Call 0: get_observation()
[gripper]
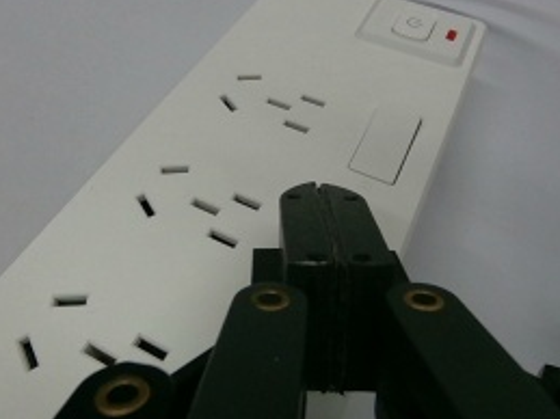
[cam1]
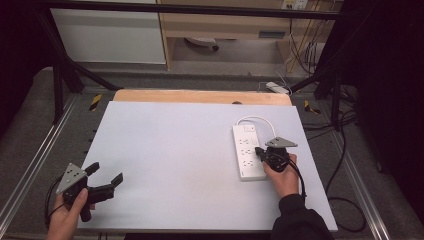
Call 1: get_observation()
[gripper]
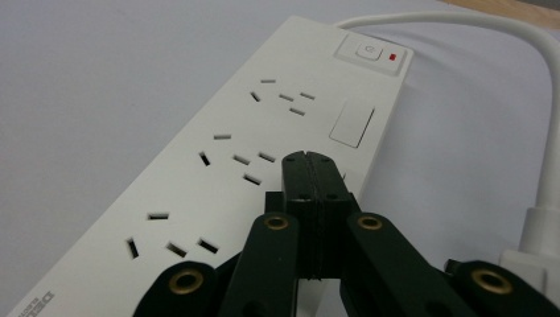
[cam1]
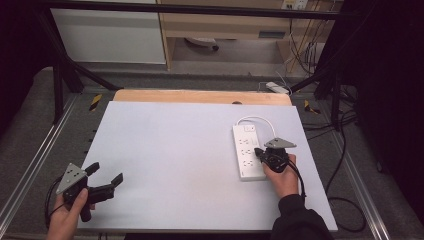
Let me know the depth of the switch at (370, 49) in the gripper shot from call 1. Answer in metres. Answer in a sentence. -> I'd say 0.17 m.
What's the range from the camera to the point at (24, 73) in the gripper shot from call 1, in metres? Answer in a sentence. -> The camera is 0.19 m from the point at (24, 73) in the gripper shot from call 1.
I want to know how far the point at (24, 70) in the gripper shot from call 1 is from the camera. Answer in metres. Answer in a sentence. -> It's about 0.19 m away.
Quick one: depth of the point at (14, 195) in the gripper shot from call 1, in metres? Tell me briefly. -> Somewhere near 0.14 m.
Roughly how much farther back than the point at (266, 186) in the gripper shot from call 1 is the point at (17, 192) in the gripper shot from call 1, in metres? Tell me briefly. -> Roughly 0.02 m.
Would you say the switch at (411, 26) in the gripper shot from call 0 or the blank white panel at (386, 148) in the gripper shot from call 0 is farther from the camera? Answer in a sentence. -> It would be the switch.
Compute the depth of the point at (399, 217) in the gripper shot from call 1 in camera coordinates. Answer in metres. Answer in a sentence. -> That's 0.14 m.
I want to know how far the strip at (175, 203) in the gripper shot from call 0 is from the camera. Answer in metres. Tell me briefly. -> Roughly 0.12 m.
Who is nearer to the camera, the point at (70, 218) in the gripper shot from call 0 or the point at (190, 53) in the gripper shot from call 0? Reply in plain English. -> Going with the point at (70, 218) in the gripper shot from call 0.
